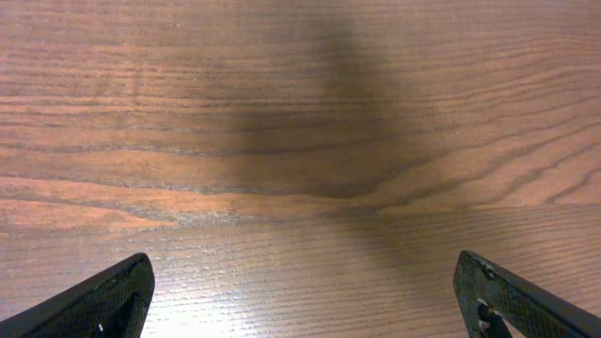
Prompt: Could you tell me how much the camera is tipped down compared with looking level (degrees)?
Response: around 77°

